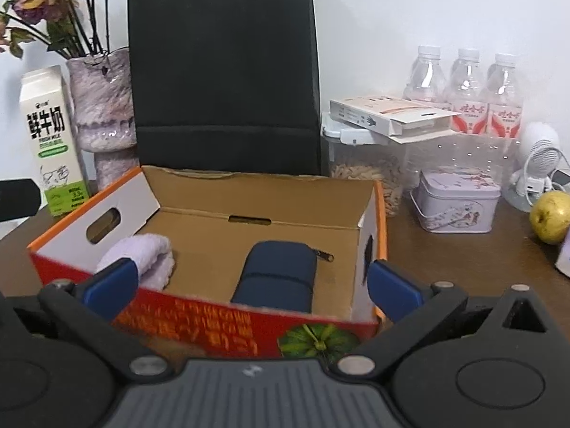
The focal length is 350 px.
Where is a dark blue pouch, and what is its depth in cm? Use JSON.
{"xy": [277, 277], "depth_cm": 31.4}
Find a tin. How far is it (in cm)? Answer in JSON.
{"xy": [457, 199], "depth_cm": 38.1}
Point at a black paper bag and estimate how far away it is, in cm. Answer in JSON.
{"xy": [227, 72], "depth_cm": 41.9}
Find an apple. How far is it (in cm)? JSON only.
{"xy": [552, 210], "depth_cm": 31.8}
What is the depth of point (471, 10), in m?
0.40
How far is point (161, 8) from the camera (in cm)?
41.1
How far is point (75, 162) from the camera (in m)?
0.50
